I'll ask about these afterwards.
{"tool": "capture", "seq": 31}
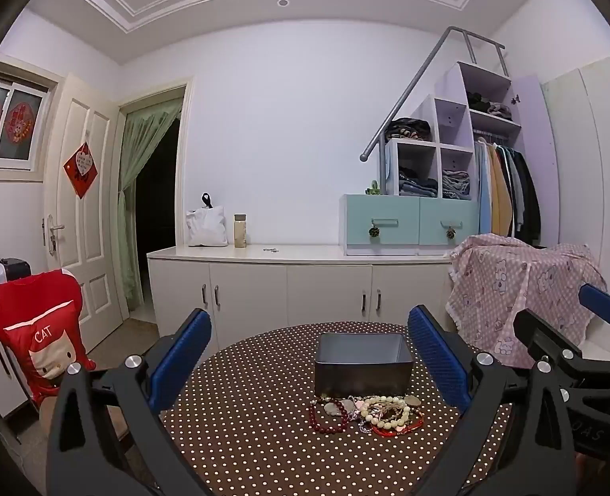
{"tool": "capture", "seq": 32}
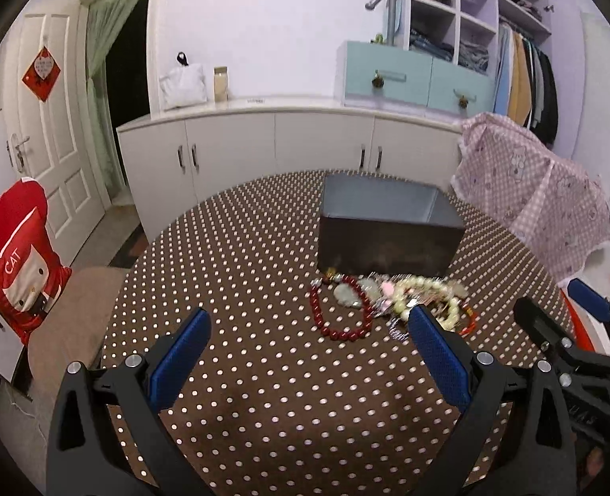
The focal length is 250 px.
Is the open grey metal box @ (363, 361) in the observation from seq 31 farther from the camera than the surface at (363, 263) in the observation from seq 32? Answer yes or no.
Yes
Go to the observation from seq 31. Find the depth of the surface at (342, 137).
Around 54.4in
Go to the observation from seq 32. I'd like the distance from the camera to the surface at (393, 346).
Around 6.9in
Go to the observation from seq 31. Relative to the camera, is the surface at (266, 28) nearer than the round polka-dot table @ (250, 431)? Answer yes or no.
No
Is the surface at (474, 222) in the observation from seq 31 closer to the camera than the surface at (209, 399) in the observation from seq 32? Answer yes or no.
No
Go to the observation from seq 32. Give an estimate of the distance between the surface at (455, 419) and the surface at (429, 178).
Around 39.5in
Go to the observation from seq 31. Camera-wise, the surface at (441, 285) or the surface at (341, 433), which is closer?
The surface at (341, 433)
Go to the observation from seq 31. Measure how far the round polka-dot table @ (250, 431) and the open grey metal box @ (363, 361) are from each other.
Around 7.1in
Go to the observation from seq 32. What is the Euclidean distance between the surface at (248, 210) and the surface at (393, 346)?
Around 9.7in
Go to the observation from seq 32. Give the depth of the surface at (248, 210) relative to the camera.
Around 12.8in
